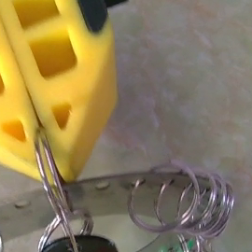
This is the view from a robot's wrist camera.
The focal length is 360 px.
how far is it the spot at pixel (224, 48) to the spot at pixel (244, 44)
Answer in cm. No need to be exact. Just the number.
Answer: 2
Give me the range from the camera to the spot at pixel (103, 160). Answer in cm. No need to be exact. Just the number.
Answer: 31
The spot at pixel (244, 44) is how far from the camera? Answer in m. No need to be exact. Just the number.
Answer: 0.41
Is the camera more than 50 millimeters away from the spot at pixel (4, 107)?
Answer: yep
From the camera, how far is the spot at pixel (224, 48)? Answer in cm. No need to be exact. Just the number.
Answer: 41
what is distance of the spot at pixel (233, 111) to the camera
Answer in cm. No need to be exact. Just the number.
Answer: 36
